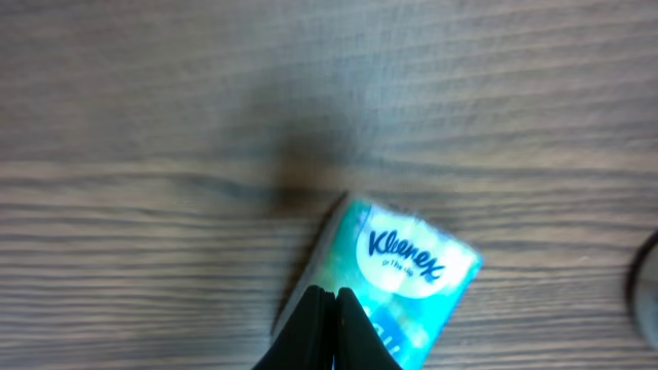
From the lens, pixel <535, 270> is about 141 mm away.
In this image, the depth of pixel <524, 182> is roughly 136 mm.
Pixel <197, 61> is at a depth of 125 mm.
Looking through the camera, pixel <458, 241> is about 138 mm away.
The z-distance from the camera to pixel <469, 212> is 137 mm.
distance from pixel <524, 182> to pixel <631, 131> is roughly 48 mm
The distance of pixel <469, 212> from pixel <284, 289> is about 82 mm.
